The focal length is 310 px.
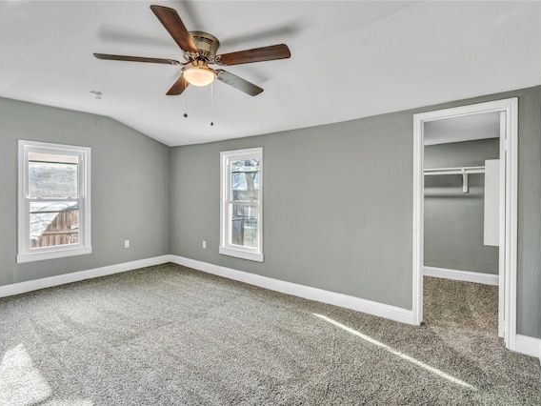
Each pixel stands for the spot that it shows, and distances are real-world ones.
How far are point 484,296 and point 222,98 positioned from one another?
158 inches

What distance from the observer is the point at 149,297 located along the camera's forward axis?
3.78m

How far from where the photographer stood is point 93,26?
6.89 ft

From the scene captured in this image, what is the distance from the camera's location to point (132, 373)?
2.21 meters

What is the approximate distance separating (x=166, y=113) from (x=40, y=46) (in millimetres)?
1793

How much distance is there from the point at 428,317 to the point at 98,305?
366cm

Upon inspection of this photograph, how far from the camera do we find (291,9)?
1877 millimetres

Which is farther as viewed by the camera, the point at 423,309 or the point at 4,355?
the point at 423,309

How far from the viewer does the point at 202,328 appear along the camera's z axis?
9.71 ft

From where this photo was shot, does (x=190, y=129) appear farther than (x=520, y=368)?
Yes

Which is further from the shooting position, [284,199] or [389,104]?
[284,199]

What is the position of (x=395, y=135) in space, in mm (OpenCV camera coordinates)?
(1285, -690, 3172)

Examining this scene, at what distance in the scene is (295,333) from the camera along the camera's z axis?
2.86 meters

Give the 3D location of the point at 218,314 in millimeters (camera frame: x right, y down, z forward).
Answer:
(-560, 1205, 3287)

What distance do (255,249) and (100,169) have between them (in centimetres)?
266

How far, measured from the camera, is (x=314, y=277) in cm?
380

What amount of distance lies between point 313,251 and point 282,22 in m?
2.57

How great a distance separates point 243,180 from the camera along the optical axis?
4.76m

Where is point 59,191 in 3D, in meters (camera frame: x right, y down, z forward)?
(-2.98, -0.17, 4.26)

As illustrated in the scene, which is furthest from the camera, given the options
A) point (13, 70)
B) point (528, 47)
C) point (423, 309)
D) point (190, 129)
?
point (190, 129)

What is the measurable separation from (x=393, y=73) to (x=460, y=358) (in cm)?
234

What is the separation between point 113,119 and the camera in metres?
4.72

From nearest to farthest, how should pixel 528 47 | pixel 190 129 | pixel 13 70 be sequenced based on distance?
pixel 528 47
pixel 13 70
pixel 190 129
